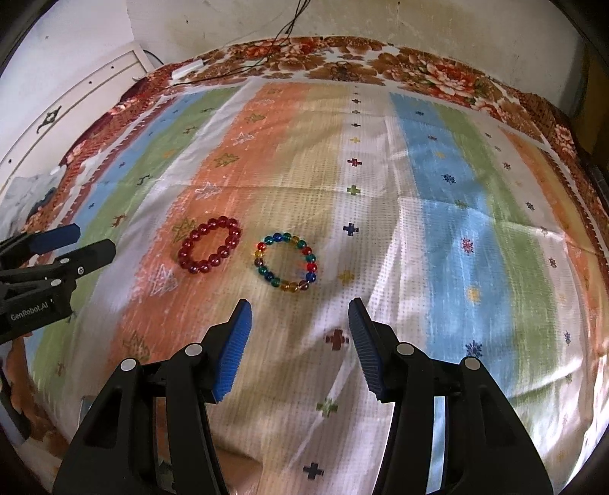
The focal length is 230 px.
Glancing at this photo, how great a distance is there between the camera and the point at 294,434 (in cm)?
14.0

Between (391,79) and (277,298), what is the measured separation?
0.680 meters

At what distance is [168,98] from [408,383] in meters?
0.875

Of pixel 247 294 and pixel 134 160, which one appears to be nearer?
pixel 247 294

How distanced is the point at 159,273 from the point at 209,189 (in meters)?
0.133

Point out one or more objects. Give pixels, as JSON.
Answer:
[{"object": "multicoloured bracelet", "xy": [285, 267]}, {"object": "red bracelet", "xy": [210, 249]}]

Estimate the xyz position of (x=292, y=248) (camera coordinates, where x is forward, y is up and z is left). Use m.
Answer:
(0.236, 0.001, 0.011)

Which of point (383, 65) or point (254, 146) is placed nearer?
point (254, 146)

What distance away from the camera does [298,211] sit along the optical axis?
0.261m

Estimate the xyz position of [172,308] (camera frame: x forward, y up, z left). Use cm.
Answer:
(20.6, -6.0, 13.2)

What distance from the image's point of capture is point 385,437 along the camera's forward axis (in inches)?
5.21

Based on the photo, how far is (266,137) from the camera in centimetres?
35.3

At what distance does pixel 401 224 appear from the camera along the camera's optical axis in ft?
0.792

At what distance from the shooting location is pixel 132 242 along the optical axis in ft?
0.820

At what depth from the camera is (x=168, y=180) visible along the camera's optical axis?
313 mm

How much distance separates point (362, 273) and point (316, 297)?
49 millimetres

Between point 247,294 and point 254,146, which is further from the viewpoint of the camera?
point 254,146

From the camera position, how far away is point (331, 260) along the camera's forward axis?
22.5cm
